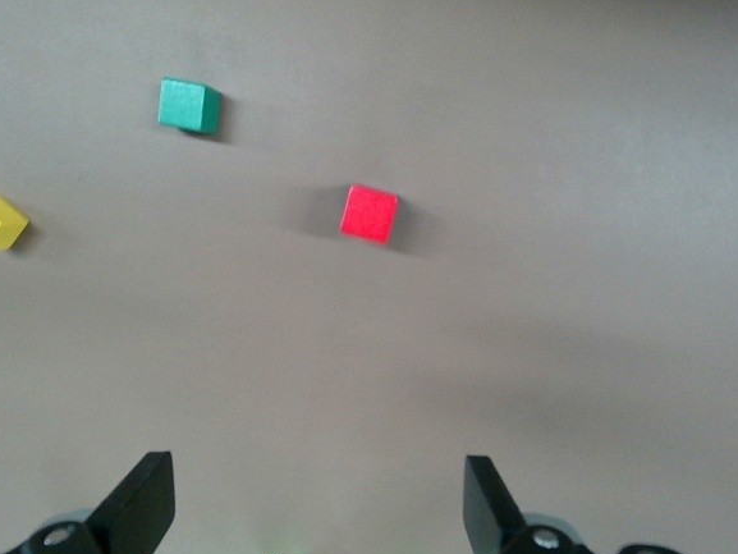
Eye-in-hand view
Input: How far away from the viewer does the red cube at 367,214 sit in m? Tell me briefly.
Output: I'd say 0.525 m.
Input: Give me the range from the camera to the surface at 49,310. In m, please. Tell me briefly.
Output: It's roughly 0.639 m from the lens.
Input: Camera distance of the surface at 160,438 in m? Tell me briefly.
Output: Somewhere near 0.672 m.
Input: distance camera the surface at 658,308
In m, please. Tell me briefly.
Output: 0.618 m or so.
